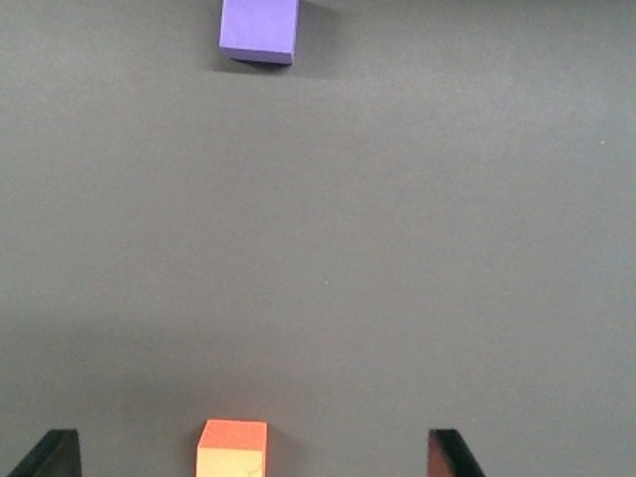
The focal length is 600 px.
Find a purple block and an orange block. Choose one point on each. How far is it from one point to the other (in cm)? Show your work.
Purple block: at (258, 28), depth ≈ 49.8 cm
Orange block: at (232, 457), depth ≈ 54.2 cm
Difference across the image ≈ 37.8 cm
Depth difference = 54.2 - 49.8 = 4.4 cm
Distance = √(difference across the image² + depth difference²) = √(37.8² + 4.4²) = 38.1 cm
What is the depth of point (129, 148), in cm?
57.0
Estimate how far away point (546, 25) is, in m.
0.54
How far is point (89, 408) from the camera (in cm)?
60.3
